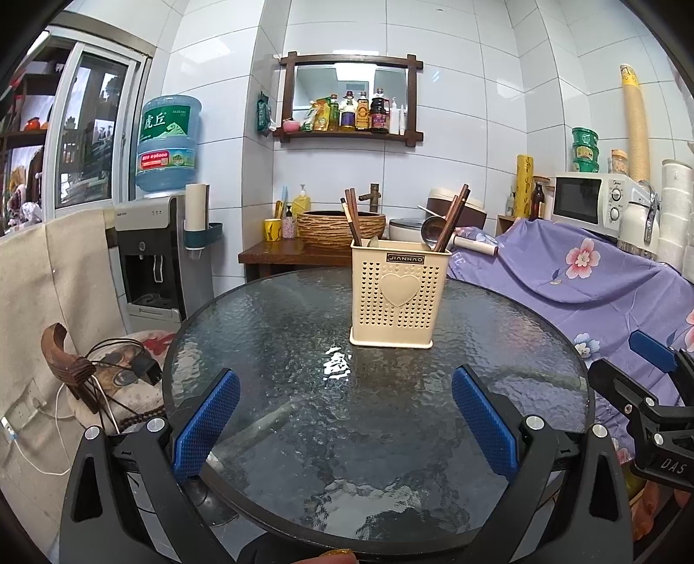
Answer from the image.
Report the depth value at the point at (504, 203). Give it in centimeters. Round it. 131 cm
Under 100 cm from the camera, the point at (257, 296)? yes
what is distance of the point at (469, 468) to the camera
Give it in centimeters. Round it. 20 cm
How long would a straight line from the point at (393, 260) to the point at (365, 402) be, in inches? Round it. 7 in
